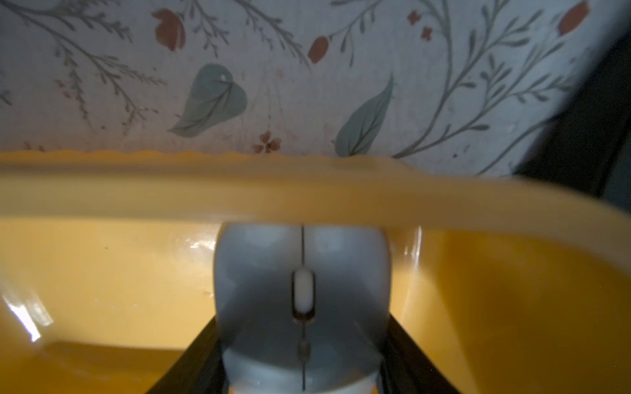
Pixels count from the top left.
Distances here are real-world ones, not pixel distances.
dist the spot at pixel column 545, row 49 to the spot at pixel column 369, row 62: 64 millimeters.
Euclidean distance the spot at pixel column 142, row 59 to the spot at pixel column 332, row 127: 77 millimeters.
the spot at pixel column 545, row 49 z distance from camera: 80 millimeters.
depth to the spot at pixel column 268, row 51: 83 millimeters.
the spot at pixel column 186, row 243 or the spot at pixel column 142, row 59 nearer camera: The spot at pixel column 142, row 59.
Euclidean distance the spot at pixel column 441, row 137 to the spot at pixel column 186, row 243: 122 millimeters.
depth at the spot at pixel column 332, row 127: 92 millimeters.
